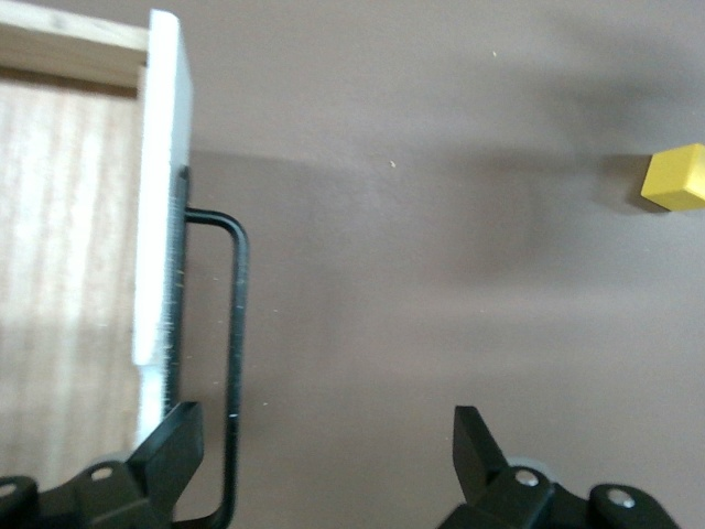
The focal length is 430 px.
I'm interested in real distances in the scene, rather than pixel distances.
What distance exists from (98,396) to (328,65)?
0.303m

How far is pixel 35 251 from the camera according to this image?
21.5 cm

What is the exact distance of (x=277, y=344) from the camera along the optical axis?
36.3cm

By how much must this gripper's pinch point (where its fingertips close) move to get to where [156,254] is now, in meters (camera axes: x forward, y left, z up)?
(-0.010, 0.062, 0.068)

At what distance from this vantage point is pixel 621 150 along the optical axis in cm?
44.3

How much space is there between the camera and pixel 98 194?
0.222m

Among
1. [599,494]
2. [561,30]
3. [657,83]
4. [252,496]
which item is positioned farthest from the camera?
[657,83]

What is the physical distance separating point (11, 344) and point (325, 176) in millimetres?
244

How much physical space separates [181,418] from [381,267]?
266mm

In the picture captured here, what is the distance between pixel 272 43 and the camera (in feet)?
1.162

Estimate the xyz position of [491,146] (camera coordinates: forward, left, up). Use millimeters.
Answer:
(406, -130, 118)

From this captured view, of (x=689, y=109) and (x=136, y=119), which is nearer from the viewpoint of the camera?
(x=136, y=119)

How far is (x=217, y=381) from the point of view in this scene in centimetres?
35.2

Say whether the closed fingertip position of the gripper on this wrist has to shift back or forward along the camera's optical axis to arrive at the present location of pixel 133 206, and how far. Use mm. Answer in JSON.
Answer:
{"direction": "forward", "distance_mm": 63}

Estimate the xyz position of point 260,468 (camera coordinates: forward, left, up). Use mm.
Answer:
(363, 82, -171)

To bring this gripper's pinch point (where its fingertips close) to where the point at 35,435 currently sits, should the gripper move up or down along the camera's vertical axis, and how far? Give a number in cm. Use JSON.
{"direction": "down", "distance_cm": 2.4}

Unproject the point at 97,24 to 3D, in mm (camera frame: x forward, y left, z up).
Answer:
(175, 107, 101)

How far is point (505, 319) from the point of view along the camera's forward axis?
1.363ft

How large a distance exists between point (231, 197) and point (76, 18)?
184mm

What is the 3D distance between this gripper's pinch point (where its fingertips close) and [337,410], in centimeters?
22.2

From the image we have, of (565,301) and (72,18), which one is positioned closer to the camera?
(72,18)

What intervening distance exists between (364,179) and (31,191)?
240 millimetres

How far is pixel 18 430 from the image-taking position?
0.217 metres

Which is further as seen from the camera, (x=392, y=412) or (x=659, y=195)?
(x=659, y=195)

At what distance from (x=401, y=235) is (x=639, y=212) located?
0.886 feet

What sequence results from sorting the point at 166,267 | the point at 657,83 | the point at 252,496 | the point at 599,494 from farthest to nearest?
the point at 657,83, the point at 252,496, the point at 166,267, the point at 599,494

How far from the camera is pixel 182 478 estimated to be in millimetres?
133
